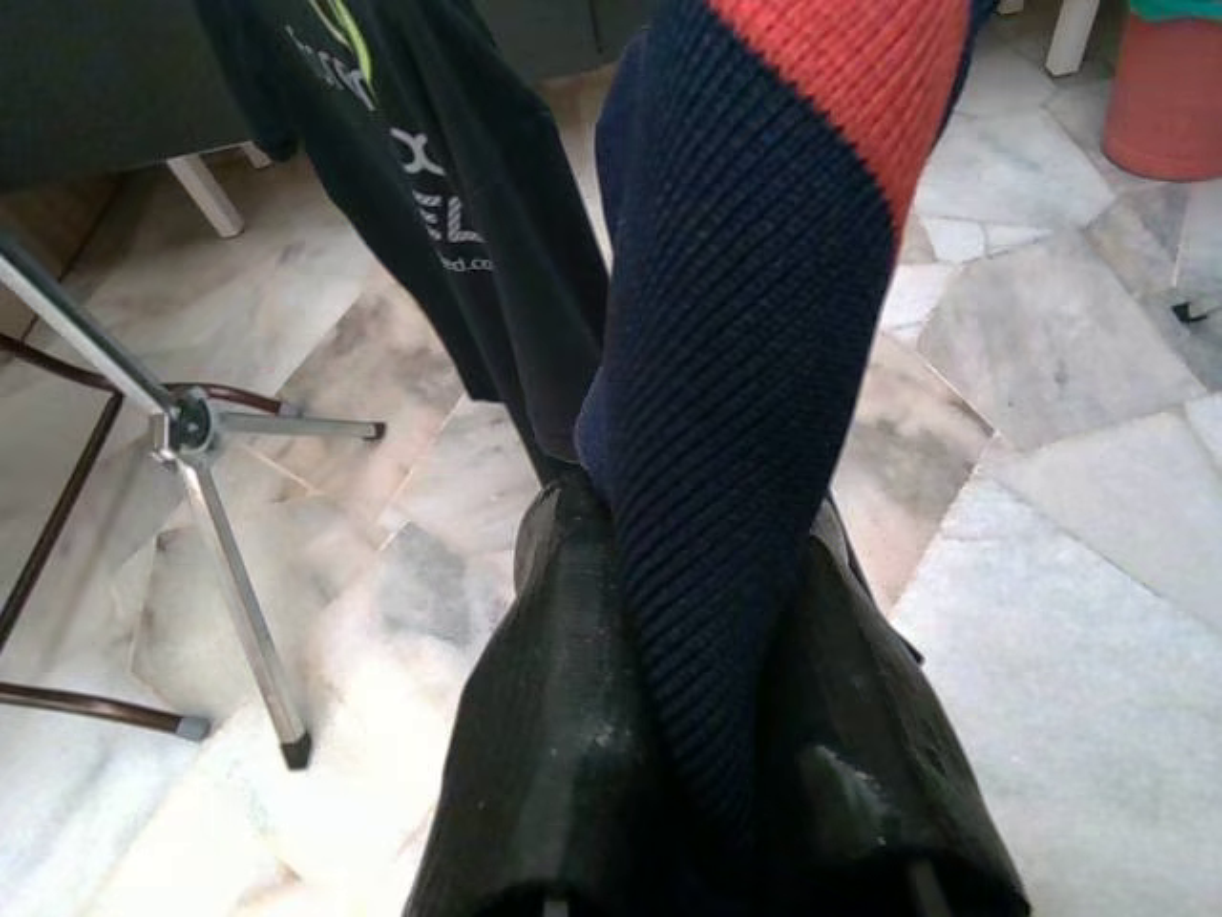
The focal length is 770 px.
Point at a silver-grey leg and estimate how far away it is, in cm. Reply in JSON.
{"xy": [197, 478], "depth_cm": 72.4}
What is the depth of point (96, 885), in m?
0.766
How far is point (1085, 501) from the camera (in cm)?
81.0
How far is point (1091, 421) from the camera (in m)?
0.863
